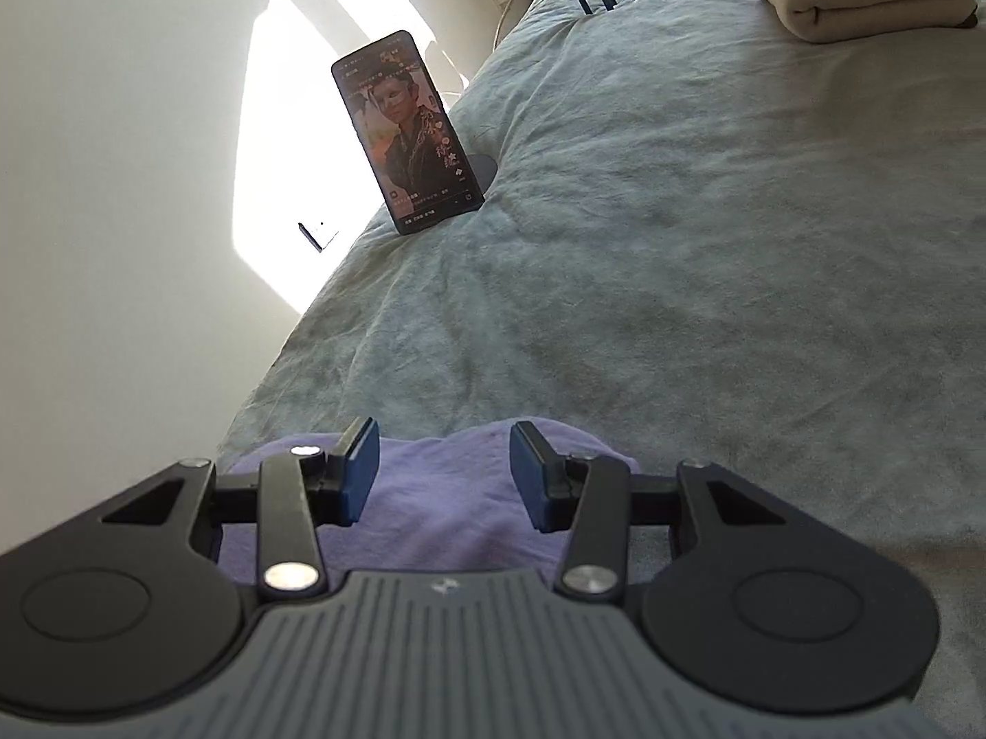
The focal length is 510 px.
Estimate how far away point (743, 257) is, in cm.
21.6
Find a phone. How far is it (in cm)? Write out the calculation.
Location: (419, 162)
Opposite edges: (364, 151), (447, 116)
Apparent size = sqrt((447 - 364)**2 + (151 - 116)**2) = 90 px
Physical size ~ 7.6 cm
Distance = focal length * physical size / apparent size = 510 * 7.6 / 90 = 43.1 cm
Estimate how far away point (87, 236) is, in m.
0.785
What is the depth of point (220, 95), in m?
1.005
